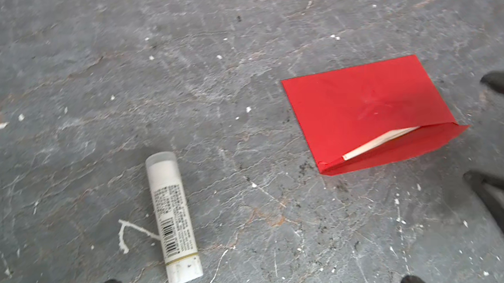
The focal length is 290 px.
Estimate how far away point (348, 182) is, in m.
0.31
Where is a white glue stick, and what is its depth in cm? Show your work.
Pixel: (173, 217)
Edges: (156, 222), (189, 214)
Apparent size = √((189 - 156)² + (222 - 214)²) = 34 px
Real size ≈ 2.5 cm
Depth = focal length · real size / apparent size = 290 · 2.5 / 34 = 21.3 cm
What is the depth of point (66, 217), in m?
0.23
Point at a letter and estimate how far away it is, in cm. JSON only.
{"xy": [378, 144], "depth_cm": 33.7}
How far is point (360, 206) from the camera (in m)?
0.30
